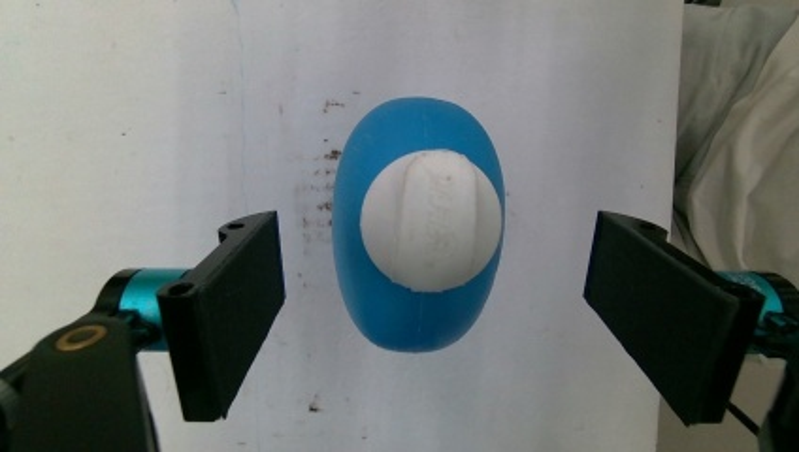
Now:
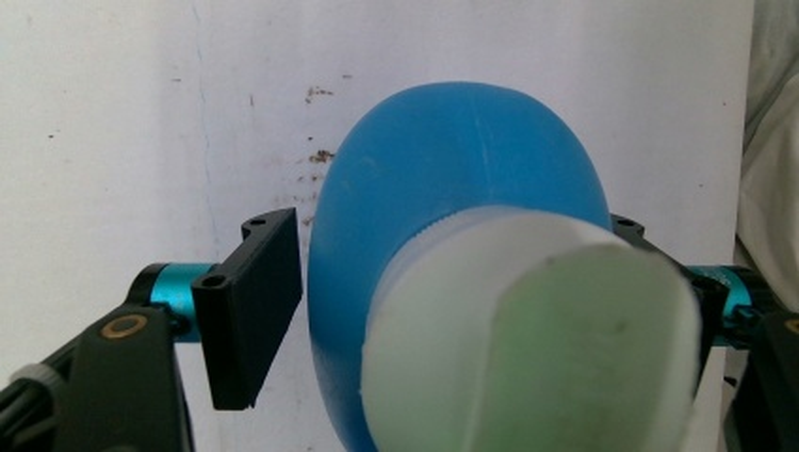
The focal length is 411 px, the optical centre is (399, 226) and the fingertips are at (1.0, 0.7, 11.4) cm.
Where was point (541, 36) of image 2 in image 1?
[512, 65]
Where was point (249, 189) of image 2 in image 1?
[276, 179]
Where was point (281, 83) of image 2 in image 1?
[304, 96]
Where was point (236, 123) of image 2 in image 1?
[268, 127]
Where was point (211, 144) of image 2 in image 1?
[248, 142]
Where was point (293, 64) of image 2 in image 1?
[314, 82]
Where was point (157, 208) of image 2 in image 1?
[202, 192]
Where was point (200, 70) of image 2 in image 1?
[242, 85]
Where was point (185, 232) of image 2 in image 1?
[223, 212]
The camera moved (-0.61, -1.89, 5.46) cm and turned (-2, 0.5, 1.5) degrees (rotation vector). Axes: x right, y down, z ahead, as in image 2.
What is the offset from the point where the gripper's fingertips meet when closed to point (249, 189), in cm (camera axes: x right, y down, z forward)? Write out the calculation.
Match in image 1: (276, 179)
Lens distortion: small
With the camera's turn undone = (276, 179) rotated by (2, -0.5, -1.5) degrees = (270, 168)
Parallax in x = 270 - 249 = 21 px
Pixels from centre = 270 - 399 = -129 px
Depth = (focal length × move right - pixels from centre × move ahead) / parallax = (411 × (-0.61) - (-129) × 5.46) / 21 = (-250.71 - (-704.34)) / 21 = 453.63 / 21 = 21.6 cm
Right of the camera = (x - centre x) × depth / focal length = (249 - 399) × 21.6 / 411 = -7.9 cm
Down from the camera = (y - centre y) × depth / focal length = (189 - 226) × 21.6 / 411 = -1.9 cm
Offset = (right, down, depth) - fingertips = (-7.9, -1.9, 21.6) - (1.0, 0.7, 11.4) = (-8.9, -2.6, 10.2) cm
Between the fingers? no
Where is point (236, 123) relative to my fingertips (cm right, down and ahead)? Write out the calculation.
Match in image 1: (268, 127)
Lens distortion: small
With the camera's turn undone = (268, 127) rotated by (2, -0.5, -1.5) degrees = (260, 115)
Parallax in x = 260 - 236 = 24 px
Pixels from centre = 260 - 399 = -139 px
Depth = (focal length × move right - pixels from centre × move ahead) / parallax = (411 × (-0.61) - (-139) × 5.46) / 24 = (-250.71 - (-758.94)) / 24 = 508.23 / 24 = 21.2 cm
Right of the camera = (x - centre x) × depth / focal length = (236 - 399) × 21.2 / 411 = -8.4 cm
Down from the camera = (y - centre y) × depth / focal length = (123 - 226) × 21.2 / 411 = -5.3 cm
Offset = (right, down, depth) - fingertips = (-8.4, -5.3, 21.2) - (1.0, 0.7, 11.4) = (-9.4, -6.0, 9.8) cm
Between the fingers? no
